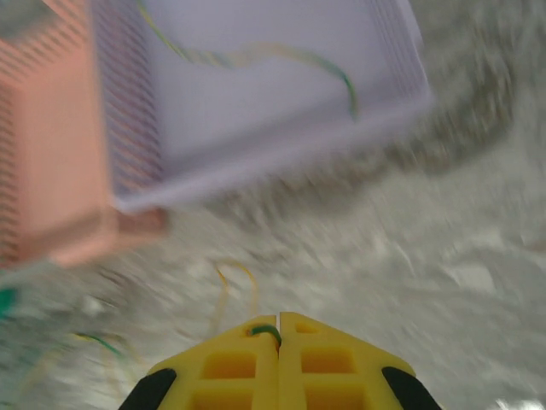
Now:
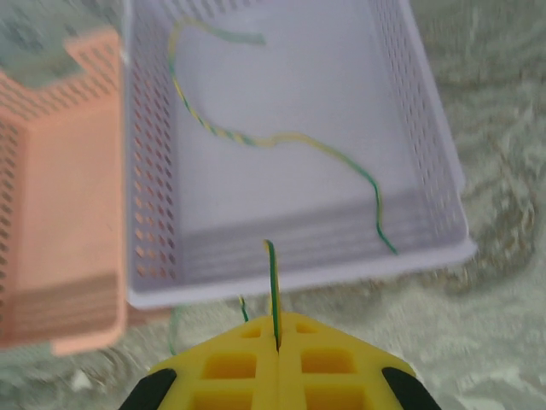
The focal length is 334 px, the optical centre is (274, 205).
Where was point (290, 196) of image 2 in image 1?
[267, 106]
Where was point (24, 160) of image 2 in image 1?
[20, 118]
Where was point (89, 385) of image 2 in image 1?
[102, 309]
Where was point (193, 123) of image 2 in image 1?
[169, 55]
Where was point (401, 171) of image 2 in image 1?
[373, 63]
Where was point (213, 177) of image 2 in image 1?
[193, 102]
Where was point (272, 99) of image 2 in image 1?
[242, 18]
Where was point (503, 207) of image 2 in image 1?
[479, 81]
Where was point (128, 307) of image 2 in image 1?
[116, 213]
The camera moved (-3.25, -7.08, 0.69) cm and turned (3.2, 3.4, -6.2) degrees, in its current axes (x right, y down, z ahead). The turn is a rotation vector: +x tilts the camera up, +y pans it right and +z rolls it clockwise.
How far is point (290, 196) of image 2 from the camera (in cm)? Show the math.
In image 1: (267, 106)
Lens distortion: small
Without the rotation = (267, 106) rotated by (-3.2, -3.4, 6.2) degrees = (257, 125)
Shift in y = 125 - 196 = -71 px
Pixels from centre = 125 - 205 = -80 px
Depth = (focal length * move down - pixels from centre * move ahead) / shift = (334 * (-7.08) - (-80) * 0.69) / (-71) = (-2364.72 - (-55.2)) / (-71) = -2309.52 / (-71) = 32.5 cm
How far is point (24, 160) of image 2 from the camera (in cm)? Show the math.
In image 1: (20, 118)
Lens distortion: small
Without the rotation = (20, 118) rotated by (-3.2, -3.4, 6.2) degrees = (2, 105)
Shift in y = 105 - 160 = -55 px
Pixels from centre = 105 - 205 = -100 px
Depth = (focal length * move down - pixels from centre * move ahead) / shift = (334 * (-7.08) - (-100) * 0.69) / (-55) = (-2364.72 - (-69)) / (-55) = -2295.72 / (-55) = 41.7 cm
